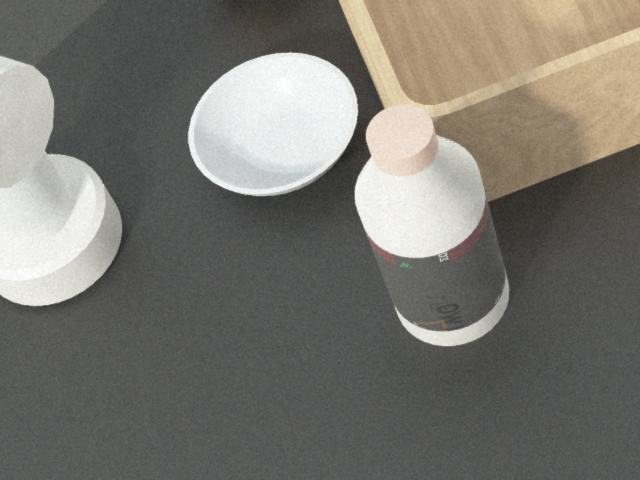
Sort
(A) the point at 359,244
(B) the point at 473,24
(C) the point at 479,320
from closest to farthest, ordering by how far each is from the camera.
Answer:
(C) the point at 479,320
(A) the point at 359,244
(B) the point at 473,24

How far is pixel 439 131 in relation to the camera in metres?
0.765

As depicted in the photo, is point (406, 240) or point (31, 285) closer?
point (406, 240)

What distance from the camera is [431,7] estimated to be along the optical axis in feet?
2.950

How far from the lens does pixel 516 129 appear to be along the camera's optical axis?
779mm

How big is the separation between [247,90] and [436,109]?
0.160 metres

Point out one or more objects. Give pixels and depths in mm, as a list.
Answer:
- bottle (431, 229): 696 mm

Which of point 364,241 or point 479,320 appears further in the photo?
point 364,241

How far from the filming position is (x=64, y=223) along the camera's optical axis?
0.834m

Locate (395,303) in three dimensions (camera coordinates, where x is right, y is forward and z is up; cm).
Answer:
(3.8, 77.2, -3.2)

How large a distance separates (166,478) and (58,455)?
0.205 feet

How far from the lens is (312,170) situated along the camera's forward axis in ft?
2.796

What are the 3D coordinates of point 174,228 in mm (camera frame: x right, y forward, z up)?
(-81, 860, 6)

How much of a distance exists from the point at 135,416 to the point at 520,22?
1.013ft

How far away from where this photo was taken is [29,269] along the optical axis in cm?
82.4

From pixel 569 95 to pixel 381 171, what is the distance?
0.131 meters

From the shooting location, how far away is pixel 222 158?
866mm

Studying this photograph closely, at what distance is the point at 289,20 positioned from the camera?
0.924m
